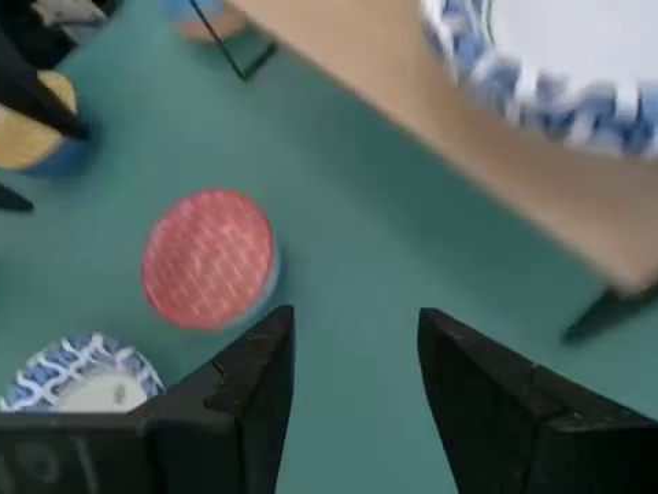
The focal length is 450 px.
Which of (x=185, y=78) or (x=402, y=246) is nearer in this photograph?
(x=402, y=246)

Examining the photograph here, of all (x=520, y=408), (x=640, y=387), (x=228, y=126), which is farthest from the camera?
(x=228, y=126)

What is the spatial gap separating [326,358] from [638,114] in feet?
0.892

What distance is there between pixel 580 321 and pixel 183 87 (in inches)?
18.48

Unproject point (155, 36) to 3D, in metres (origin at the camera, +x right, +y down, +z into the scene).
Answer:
(-0.221, -0.268, 0.555)

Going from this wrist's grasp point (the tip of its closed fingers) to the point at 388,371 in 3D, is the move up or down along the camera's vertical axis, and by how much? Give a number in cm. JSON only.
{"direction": "down", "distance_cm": 7.9}

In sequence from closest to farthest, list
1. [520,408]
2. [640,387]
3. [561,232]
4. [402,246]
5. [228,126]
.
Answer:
[520,408] < [561,232] < [640,387] < [402,246] < [228,126]

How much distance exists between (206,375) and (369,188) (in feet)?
1.163

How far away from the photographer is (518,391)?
0.065m

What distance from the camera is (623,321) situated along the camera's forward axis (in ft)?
1.065

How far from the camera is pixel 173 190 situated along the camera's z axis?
0.468 meters

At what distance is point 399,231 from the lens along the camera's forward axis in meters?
0.390

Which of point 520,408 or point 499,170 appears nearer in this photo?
point 520,408

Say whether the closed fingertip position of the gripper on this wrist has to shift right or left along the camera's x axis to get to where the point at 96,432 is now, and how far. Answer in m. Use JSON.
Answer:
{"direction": "left", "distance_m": 0.025}

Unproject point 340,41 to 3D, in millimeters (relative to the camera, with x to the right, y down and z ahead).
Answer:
(7, -129, 281)

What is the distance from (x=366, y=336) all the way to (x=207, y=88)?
0.337 metres

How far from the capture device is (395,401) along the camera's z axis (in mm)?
343

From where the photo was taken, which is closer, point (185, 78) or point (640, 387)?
point (640, 387)

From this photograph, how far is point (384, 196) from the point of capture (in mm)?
405

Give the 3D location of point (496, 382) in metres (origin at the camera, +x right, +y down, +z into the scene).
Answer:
(0.025, 0.020, 0.067)

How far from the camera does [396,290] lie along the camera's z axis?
1.223ft

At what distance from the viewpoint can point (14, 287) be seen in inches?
18.77

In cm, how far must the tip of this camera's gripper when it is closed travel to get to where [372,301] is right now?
26.8

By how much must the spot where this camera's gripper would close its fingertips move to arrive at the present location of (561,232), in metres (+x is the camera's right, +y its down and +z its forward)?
(0.102, -0.026, 0.102)

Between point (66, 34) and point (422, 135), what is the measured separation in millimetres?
536

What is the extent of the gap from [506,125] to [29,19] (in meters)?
0.577

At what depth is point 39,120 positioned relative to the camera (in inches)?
9.26
